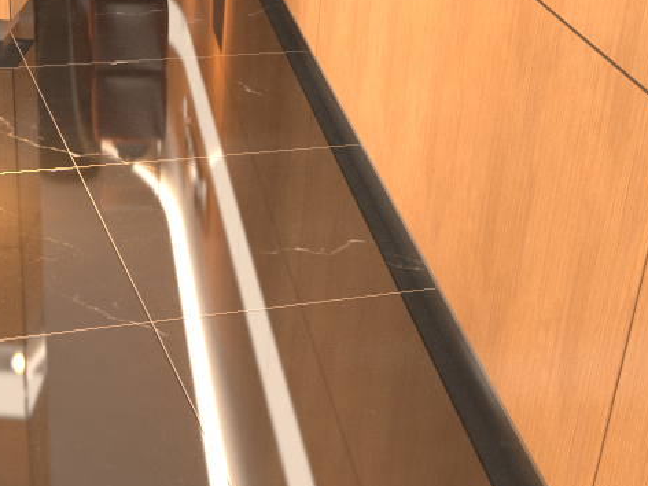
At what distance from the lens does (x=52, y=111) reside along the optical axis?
4.29m

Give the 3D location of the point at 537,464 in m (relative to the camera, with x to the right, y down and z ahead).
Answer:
(0.43, 0.44, 2.47)

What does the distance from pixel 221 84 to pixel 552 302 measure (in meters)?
2.53

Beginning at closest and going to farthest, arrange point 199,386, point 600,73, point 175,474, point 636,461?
point 636,461 → point 600,73 → point 175,474 → point 199,386

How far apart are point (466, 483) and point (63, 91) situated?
2526mm

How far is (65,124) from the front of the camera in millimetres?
4190

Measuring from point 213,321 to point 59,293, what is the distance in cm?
42

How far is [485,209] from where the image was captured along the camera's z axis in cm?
277

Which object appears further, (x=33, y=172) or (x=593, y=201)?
(x=33, y=172)

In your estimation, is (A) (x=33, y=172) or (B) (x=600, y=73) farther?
(A) (x=33, y=172)

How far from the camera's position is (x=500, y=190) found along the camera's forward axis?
2672 mm

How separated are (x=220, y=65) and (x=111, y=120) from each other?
75 centimetres

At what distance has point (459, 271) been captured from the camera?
296 cm

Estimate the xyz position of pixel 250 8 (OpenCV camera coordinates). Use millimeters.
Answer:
(-339, -1069, 5600)

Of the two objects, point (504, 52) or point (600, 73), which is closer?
point (600, 73)

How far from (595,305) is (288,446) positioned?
30.6 inches

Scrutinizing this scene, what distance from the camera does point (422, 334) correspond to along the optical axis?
3103 millimetres

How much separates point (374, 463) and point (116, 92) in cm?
234

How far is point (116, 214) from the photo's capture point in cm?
358

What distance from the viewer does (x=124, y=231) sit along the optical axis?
3.49 m

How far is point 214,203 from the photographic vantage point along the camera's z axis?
3.70m

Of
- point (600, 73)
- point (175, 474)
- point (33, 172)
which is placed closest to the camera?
point (600, 73)

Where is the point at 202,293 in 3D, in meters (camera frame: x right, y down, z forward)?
(-0.32, 0.13, 3.20)
